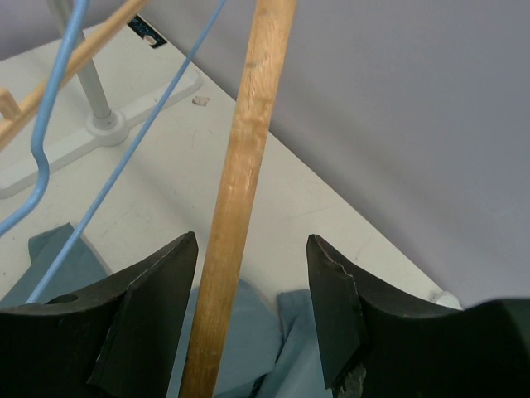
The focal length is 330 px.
axial distance tip to the t-shirt near (249, 332) = 42 mm
sideways offset of the t-shirt near (249, 332) from fingertips = Left: 13 mm
